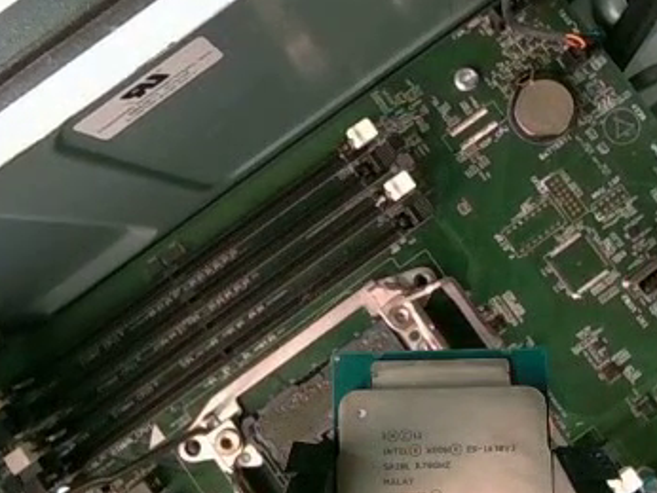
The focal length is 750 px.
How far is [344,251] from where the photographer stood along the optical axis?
25.3 centimetres

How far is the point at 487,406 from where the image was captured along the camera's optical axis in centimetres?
14.7

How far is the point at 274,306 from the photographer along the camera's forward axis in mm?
256

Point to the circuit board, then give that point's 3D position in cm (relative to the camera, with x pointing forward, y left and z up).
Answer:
[629,228], at (24.3, -10.0, 0.6)

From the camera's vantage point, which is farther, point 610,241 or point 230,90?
point 610,241

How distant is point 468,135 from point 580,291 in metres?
0.064

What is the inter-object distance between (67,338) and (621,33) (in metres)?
0.220

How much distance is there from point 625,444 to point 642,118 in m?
0.108

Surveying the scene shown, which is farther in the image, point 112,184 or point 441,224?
point 441,224

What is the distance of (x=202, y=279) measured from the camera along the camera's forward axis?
260mm

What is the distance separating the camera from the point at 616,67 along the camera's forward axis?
24.3cm

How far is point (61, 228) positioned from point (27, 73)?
0.302 feet

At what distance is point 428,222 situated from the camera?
0.251 metres

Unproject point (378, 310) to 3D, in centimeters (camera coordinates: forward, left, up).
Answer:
(25.1, -1.7, -2.1)

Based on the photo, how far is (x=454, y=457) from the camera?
0.147 metres

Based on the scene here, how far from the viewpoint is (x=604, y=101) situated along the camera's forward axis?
24.3 cm

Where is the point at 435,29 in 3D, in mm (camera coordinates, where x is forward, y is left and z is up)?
(244, -36, 73)

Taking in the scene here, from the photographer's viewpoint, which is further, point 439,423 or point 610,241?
point 610,241
